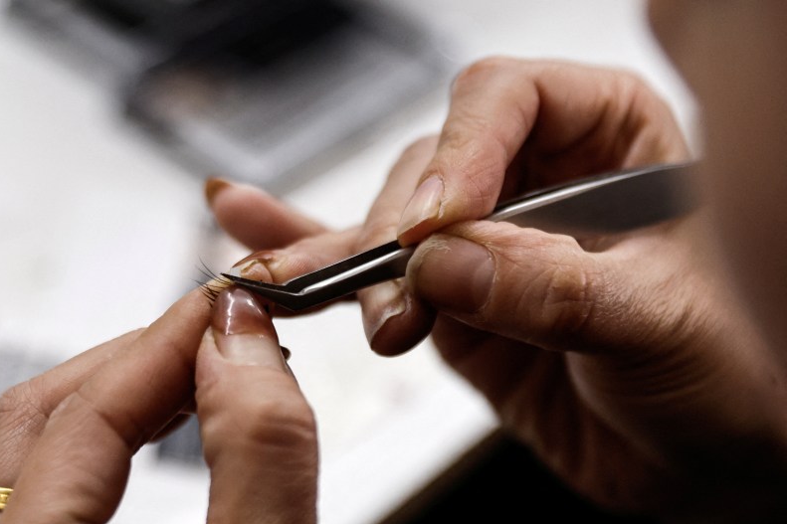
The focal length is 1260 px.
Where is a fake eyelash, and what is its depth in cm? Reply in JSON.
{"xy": [219, 288], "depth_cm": 22.3}
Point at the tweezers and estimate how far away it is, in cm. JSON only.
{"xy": [523, 210], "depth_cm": 23.8}
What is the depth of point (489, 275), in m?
0.226
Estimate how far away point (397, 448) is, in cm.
30.6
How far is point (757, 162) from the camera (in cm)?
17.6
